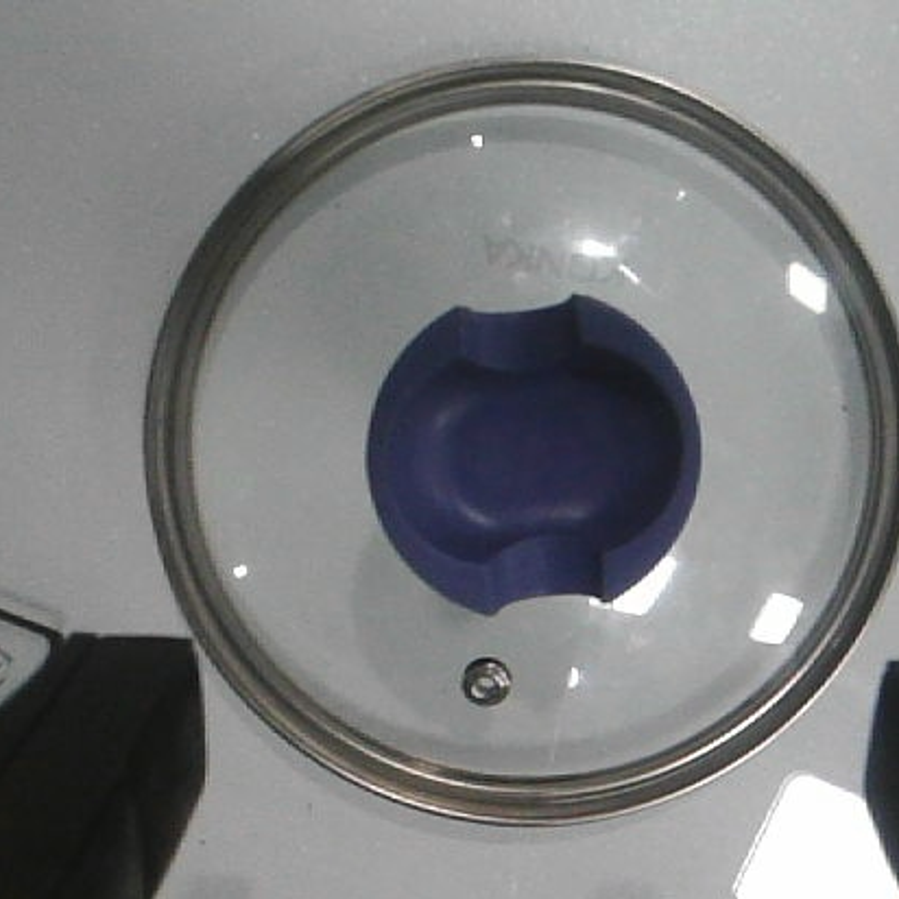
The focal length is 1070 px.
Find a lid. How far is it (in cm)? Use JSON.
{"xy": [533, 424], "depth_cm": 20.8}
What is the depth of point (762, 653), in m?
0.251
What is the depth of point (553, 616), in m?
0.252
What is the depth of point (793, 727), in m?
0.252
